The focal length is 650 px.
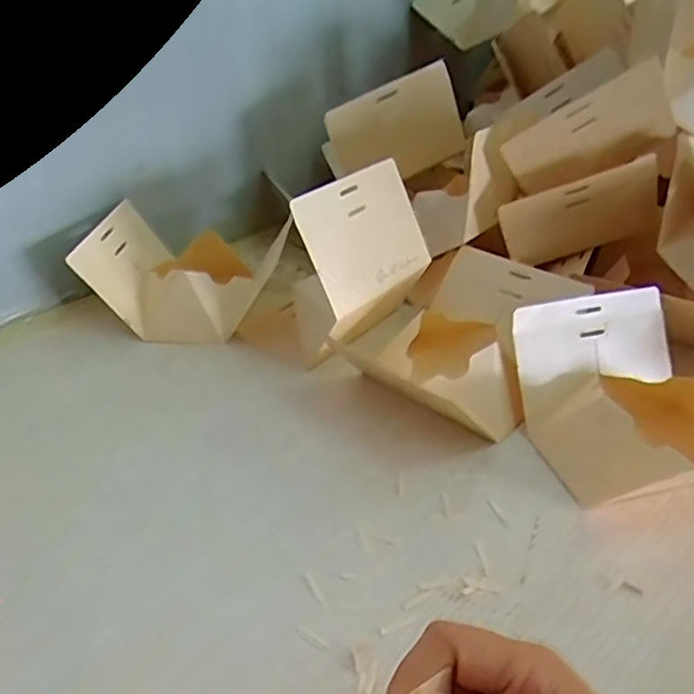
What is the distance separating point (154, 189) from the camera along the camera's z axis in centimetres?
65.1

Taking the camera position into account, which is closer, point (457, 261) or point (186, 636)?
point (186, 636)

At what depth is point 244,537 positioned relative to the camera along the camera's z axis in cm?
39.0

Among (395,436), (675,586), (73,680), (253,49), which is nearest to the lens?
(73,680)

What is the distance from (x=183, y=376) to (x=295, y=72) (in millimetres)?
386

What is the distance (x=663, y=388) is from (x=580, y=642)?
8.01 inches

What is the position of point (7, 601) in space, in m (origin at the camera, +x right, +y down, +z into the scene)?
(-0.186, 0.139, 0.356)

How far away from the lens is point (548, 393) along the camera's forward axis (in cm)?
45.8

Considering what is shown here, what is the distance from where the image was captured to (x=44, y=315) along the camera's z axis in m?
0.604

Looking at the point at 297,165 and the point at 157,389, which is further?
the point at 297,165

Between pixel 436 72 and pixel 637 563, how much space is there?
0.450 meters

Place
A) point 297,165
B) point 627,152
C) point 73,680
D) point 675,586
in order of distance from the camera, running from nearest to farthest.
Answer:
point 73,680 → point 675,586 → point 627,152 → point 297,165

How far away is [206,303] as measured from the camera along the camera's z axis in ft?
1.852

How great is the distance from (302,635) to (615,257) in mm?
453

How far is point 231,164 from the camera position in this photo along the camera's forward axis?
27.82 inches

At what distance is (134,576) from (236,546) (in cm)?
5.9

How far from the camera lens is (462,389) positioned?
460 mm

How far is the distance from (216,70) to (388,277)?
31.6 centimetres

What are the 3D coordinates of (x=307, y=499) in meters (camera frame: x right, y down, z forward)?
(-0.025, 0.097, 0.415)

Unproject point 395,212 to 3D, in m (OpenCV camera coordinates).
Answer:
(0.041, -0.112, 0.541)

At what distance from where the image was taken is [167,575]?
0.369 meters

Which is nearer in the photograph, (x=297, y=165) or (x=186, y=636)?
(x=186, y=636)

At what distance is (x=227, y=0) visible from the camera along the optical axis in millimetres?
646
